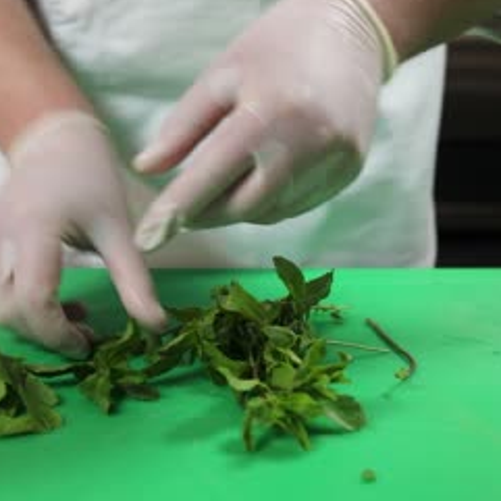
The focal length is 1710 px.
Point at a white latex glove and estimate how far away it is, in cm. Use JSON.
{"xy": [273, 117], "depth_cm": 92.1}
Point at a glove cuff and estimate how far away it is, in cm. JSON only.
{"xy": [366, 13], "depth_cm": 96.6}
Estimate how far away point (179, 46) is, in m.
1.128
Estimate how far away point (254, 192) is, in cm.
93.9
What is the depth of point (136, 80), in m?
1.144
